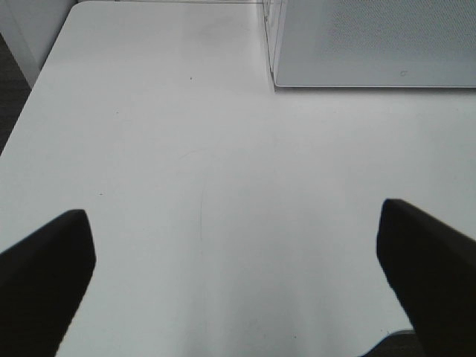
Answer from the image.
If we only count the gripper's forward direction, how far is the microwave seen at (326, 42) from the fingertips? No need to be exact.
0.39 metres

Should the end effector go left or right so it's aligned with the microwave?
Right

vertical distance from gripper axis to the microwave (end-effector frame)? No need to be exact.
0.05 metres up

